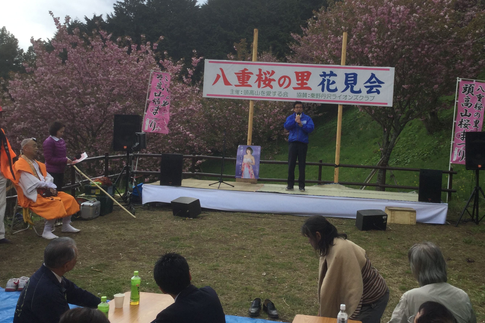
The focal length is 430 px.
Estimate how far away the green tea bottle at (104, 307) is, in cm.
276.8
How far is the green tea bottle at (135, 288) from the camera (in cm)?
297.9
